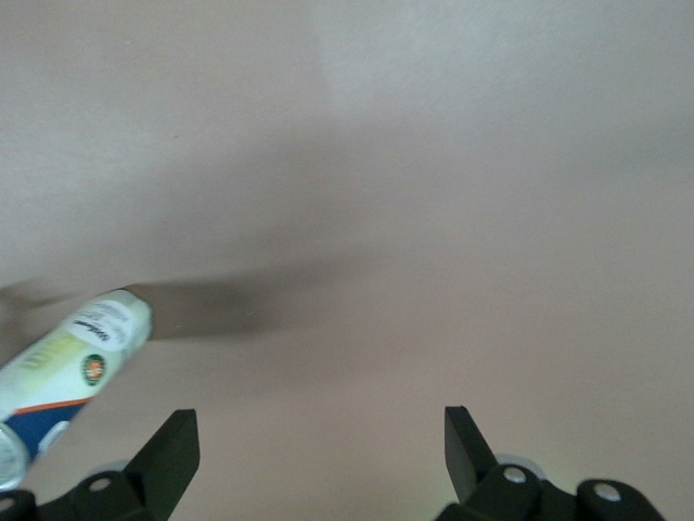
Camera view: the can at pixel (66, 368) left or right of the gripper?
a. left
b. right
Answer:
a.
How much does the wrist need to advance for the fingertips to be even with the can at pixel (66, 368)?
a. 44 mm
b. 387 mm
c. 188 mm
d. 91 mm
Answer:
c.
